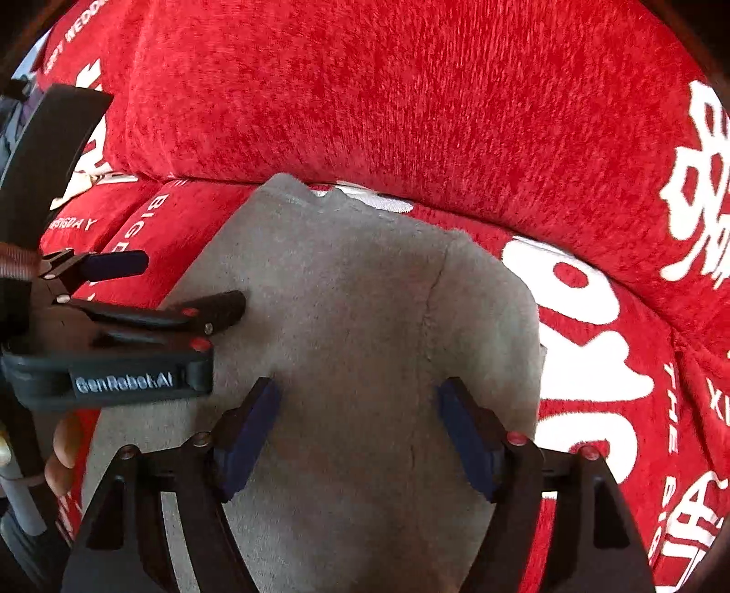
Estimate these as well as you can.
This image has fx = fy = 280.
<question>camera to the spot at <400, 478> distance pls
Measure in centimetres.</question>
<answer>9.6 centimetres</answer>
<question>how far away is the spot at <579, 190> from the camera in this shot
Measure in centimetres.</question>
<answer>12.4 centimetres</answer>
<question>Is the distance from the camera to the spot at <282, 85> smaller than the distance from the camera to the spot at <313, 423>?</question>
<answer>No</answer>
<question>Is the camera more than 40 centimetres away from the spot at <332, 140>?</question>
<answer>No</answer>
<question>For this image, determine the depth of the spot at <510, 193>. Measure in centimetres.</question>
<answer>15.4 centimetres</answer>
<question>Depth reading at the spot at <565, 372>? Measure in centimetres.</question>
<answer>14.4 centimetres</answer>
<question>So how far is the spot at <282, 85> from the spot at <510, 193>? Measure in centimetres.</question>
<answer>16.7 centimetres</answer>
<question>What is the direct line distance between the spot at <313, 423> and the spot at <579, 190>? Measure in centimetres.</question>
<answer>19.8 centimetres</answer>
